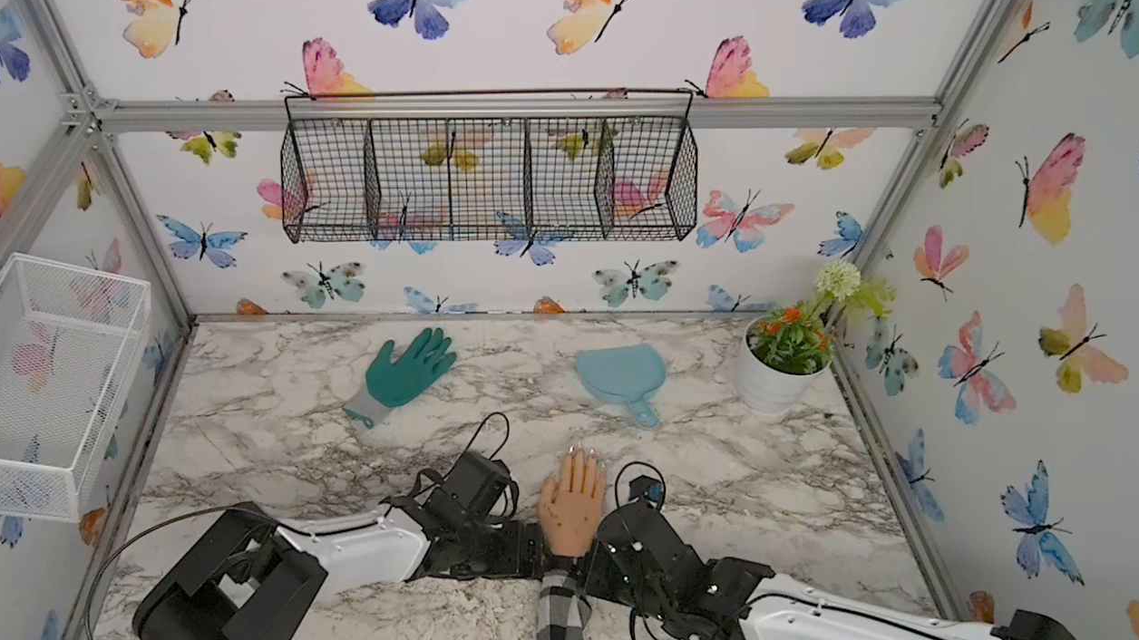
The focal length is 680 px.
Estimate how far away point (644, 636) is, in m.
0.88
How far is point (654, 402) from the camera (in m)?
1.12
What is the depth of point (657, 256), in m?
1.18
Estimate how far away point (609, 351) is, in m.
1.19
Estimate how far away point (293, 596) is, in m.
0.47
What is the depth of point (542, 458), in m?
1.05
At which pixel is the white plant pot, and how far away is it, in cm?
(785, 366), 102.8 cm
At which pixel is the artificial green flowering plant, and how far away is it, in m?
(780, 338), 0.973 m
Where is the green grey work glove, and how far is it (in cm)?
(391, 383), 113.5 cm
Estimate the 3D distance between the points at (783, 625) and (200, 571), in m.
0.46
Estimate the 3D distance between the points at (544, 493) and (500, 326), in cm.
36.5
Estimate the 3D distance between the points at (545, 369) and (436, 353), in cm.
18.8
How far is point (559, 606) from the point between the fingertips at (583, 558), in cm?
6.7
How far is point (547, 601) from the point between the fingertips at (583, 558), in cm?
7.1
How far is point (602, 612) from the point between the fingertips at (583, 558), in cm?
8.8
